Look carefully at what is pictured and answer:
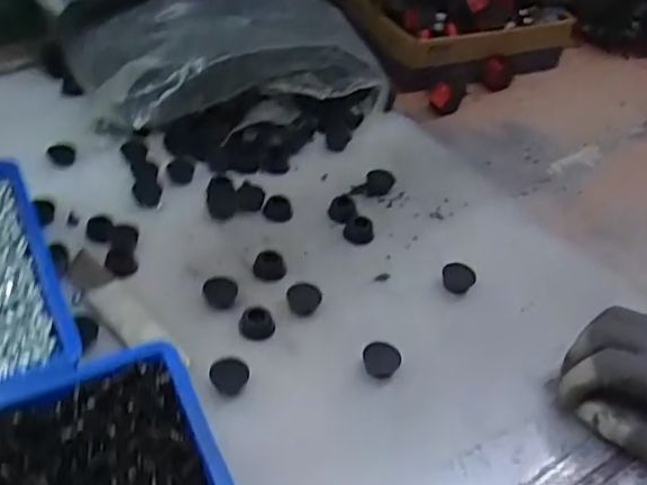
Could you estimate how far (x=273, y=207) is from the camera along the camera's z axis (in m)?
0.523

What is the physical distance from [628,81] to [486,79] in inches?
7.76

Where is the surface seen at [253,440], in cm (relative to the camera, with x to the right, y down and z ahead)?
(-4.3, 12.1, 39.1)

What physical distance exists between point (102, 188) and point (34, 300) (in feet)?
0.520

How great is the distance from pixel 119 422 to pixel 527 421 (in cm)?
25.3

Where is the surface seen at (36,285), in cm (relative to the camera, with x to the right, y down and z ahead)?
(-17.1, 2.6, 37.5)

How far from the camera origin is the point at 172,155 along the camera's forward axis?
1.756ft

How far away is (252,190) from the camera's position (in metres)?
0.530

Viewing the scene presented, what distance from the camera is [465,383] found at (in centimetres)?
42.8

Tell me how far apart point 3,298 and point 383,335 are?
0.241 meters

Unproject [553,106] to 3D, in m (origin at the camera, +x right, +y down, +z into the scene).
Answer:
(0.249, -0.149, 0.715)

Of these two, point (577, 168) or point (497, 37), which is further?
point (497, 37)

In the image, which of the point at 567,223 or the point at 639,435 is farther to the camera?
the point at 567,223

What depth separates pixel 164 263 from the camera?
0.467m

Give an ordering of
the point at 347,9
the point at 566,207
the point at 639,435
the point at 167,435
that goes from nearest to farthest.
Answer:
the point at 167,435, the point at 639,435, the point at 566,207, the point at 347,9

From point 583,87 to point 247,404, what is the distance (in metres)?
0.565

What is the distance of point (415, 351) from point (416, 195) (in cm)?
17.7

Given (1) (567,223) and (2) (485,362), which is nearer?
(2) (485,362)

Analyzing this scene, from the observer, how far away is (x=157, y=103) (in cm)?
51.8

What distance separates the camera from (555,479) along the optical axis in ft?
1.268

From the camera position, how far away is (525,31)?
0.703 metres

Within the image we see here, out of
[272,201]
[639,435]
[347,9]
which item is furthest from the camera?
[347,9]

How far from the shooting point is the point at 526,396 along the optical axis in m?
0.429
